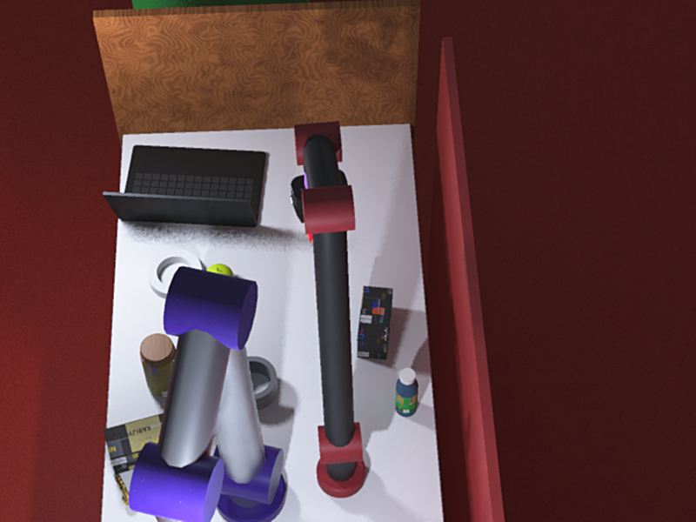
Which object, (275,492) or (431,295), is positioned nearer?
(275,492)

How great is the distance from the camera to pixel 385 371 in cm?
299.8

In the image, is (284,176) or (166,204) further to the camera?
(284,176)

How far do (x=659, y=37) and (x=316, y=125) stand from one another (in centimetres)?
220.5

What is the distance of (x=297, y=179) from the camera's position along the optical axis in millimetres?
2659

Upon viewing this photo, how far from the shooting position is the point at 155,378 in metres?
2.90

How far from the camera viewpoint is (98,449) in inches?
145.22

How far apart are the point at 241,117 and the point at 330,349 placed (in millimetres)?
951

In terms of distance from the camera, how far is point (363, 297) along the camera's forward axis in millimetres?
3010

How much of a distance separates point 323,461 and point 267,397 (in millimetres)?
252

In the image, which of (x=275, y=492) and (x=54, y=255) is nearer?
(x=275, y=492)

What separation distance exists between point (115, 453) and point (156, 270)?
1.497ft

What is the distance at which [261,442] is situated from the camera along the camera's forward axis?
8.601 ft

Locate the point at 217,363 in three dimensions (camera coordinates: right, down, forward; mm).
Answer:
(-194, 151, 2182)

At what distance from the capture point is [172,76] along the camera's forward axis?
10.476 feet

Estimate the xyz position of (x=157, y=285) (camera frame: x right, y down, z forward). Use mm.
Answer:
(-399, 52, 3090)

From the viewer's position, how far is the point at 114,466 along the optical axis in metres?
2.85

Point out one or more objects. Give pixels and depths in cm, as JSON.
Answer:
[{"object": "laptop", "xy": [193, 181], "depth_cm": 325.8}, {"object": "jar", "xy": [157, 362], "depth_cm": 285.4}]
